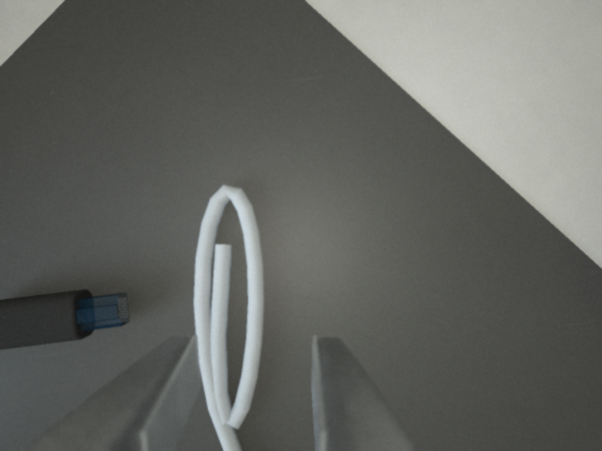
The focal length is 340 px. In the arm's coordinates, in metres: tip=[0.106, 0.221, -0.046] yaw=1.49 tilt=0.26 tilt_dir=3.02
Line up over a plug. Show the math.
Plug: at (58, 317)
Where the gripper would land: (269, 313)
Offset right in the picture ≈ -0.075 m
Offset up in the picture ≈ 0.002 m
Picture right, in the arm's axes = (cos(yaw), sin(yaw)) = (cos(1.49), sin(1.49)) = (0.081, 0.997)
Picture up, in the arm's axes = (-sin(yaw), cos(yaw)) = (-0.997, 0.081)
Move = offset right * picture right + offset up * picture up = -0.075 * (0.081, 0.997) + 0.002 * (-0.997, 0.081) = (-0.008, -0.075) m
Goal = tip + move = (0.106, 0.221) + (-0.008, -0.075) = (0.098, 0.146) m
Distance to move = sqrt((-0.008)^2 + (-0.075)^2) = 0.075 m
Already lined up (within 0.02 m)? 0.075 >= 0.02, so no
